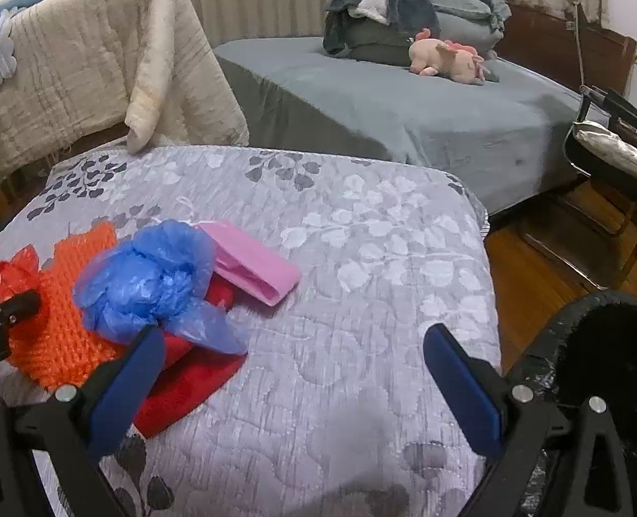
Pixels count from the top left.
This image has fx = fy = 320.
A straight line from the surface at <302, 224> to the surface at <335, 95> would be 22.3 inches long.
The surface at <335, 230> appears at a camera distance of 10.6 inches.
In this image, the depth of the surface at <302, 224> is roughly 10.8 inches.
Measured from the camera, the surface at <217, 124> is 21.1 inches away.
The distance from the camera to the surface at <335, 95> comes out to 27.5 inches.
